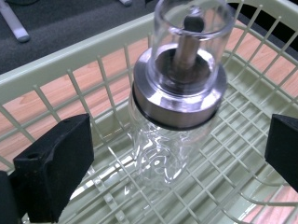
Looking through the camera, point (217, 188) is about 24.6 centimeters away.
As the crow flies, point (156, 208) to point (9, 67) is 128.8 centimeters.
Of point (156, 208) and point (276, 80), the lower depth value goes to point (156, 208).
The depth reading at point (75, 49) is 17.6 centimeters.
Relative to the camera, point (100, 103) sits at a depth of 32.5 centimeters.
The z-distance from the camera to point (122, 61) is 37.6 centimeters.
